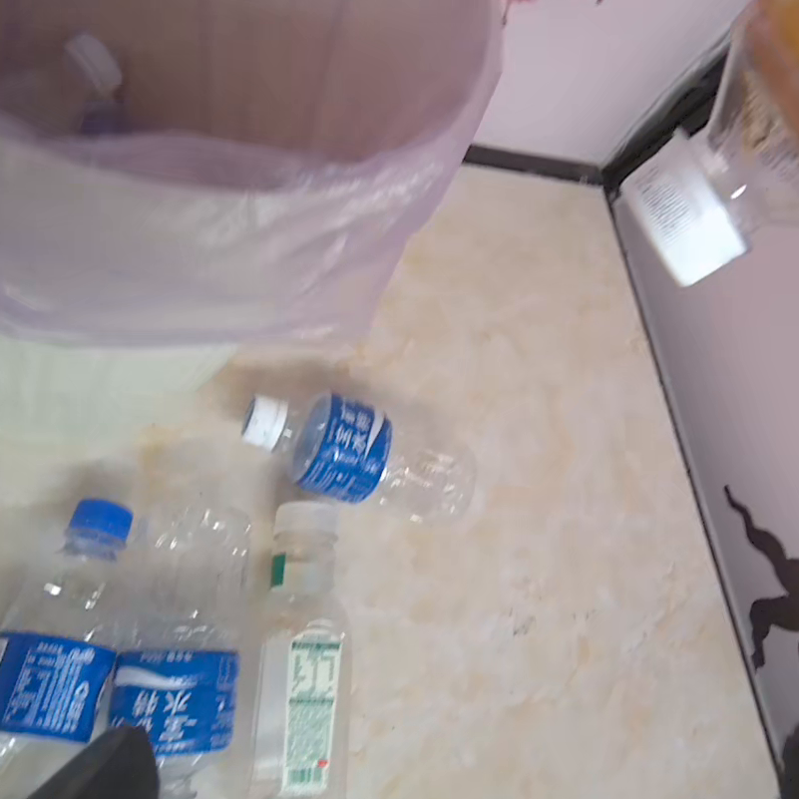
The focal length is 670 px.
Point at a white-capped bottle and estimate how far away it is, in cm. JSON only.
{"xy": [361, 454], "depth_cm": 43.8}
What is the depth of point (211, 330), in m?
0.218
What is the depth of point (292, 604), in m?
0.404
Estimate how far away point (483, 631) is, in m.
0.518
